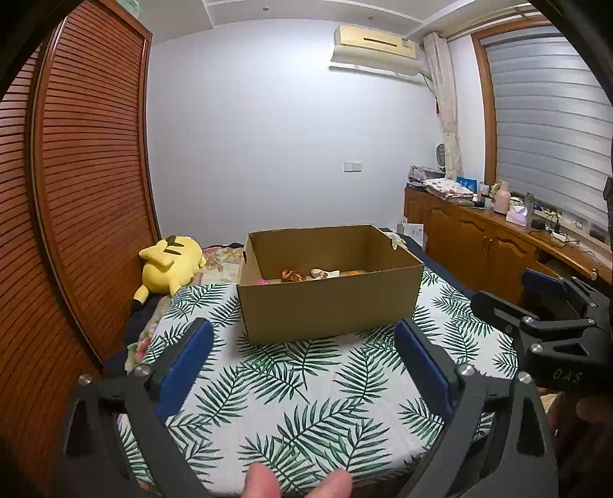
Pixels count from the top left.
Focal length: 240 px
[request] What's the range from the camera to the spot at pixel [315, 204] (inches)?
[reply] Roughly 86.9in from the viewpoint.
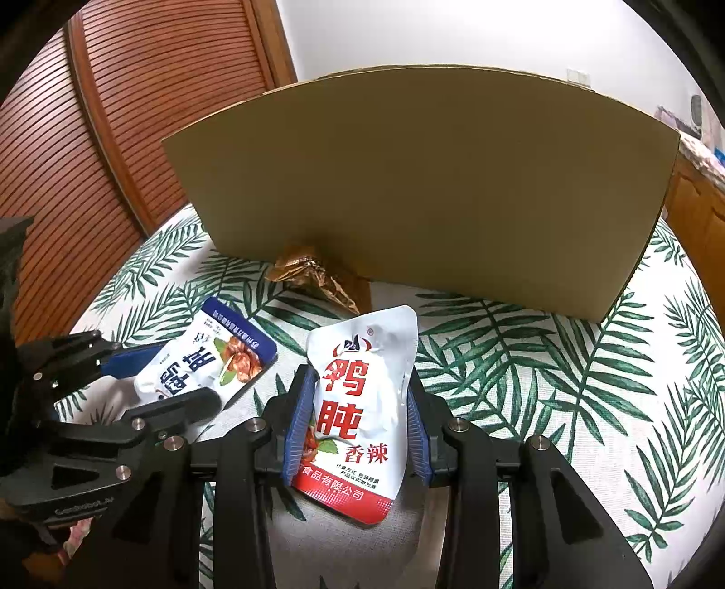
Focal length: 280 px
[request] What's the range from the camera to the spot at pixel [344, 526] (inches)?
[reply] Roughly 3.4in from the viewpoint.
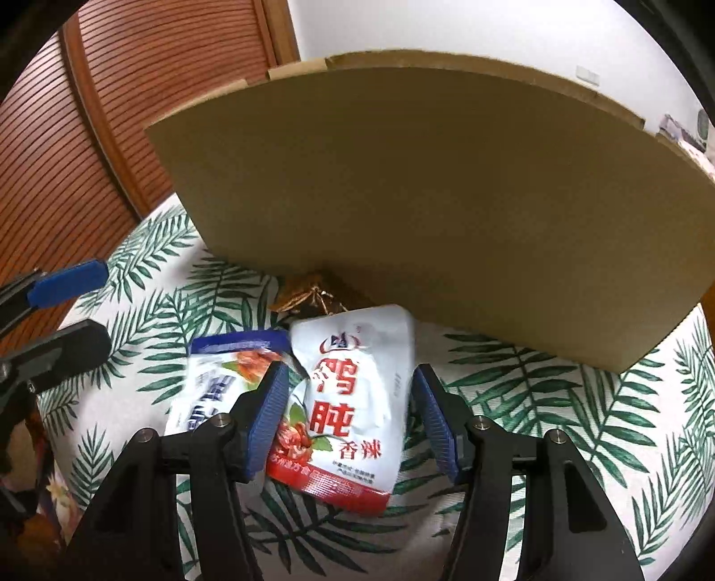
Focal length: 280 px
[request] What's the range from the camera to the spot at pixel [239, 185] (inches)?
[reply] Roughly 4.7in from the viewpoint.
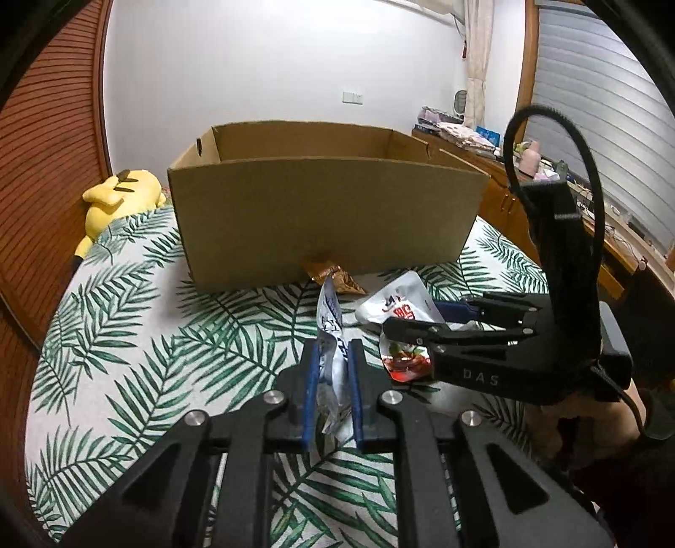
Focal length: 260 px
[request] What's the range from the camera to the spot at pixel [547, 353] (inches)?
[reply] Roughly 3.7in from the viewpoint.
